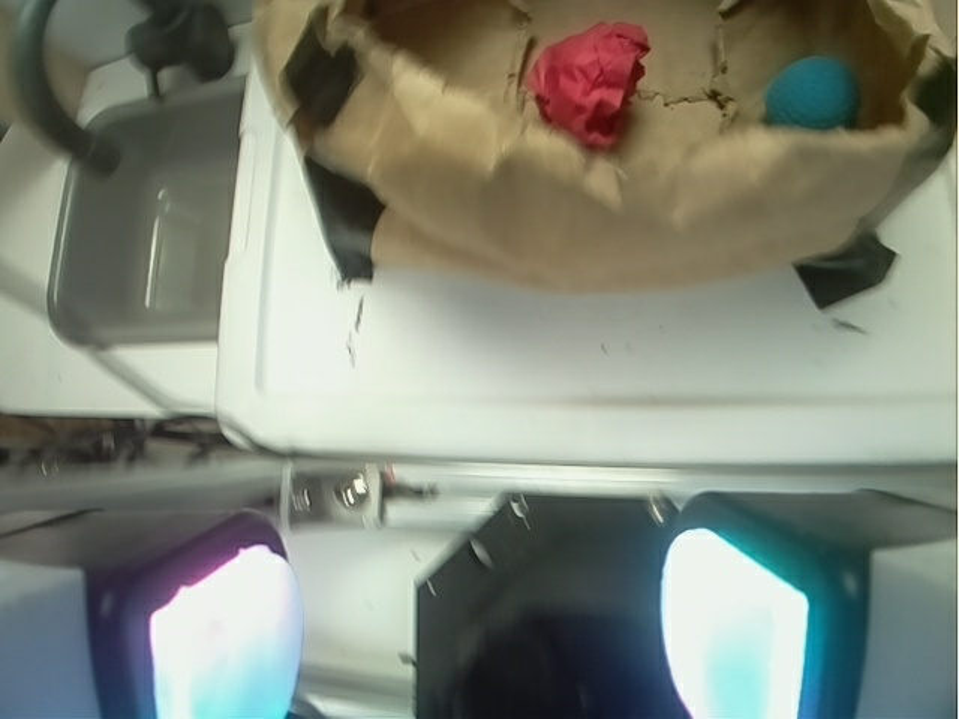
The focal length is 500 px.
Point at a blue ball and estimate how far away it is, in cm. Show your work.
Pixel: (814, 96)
Edges: (766, 93), (859, 93)
Size in the image = 859 - 766 = 93 px
True size ≈ 3.9 cm
Depth = focal length * true size / size in the image = 500 * 3.9 / 93 = 21.0 cm
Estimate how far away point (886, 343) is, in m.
0.211
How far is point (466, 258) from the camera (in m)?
0.196
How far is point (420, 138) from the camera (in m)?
0.143
